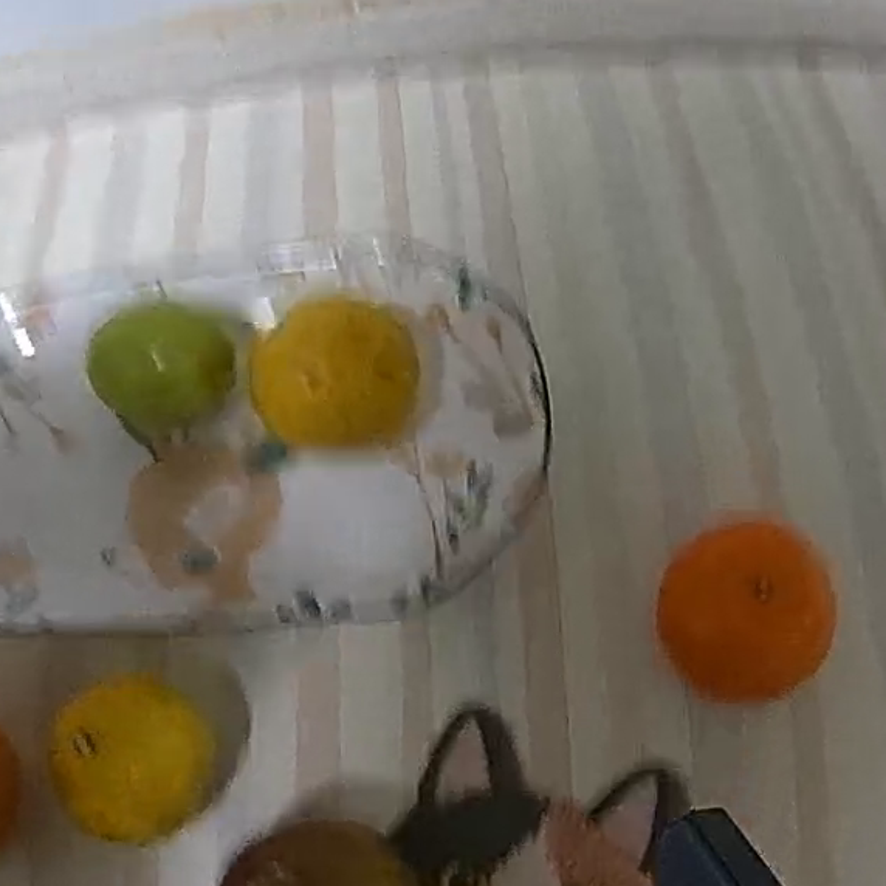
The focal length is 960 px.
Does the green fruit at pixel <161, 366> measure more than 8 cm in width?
Nope.

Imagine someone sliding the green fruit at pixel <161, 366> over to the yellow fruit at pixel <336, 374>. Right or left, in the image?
right

